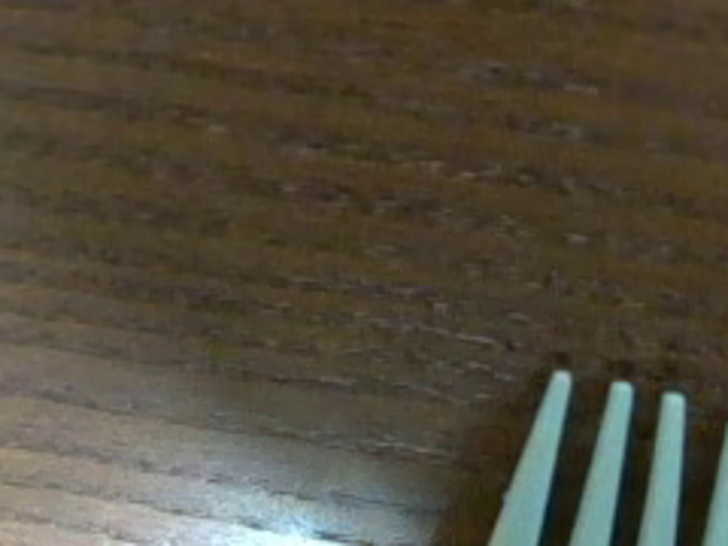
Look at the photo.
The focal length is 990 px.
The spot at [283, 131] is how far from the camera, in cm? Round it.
7

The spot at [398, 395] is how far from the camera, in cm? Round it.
8

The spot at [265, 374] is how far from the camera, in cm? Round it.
8

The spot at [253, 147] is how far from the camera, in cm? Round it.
7

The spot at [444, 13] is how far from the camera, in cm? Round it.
7

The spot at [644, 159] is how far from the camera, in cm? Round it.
7

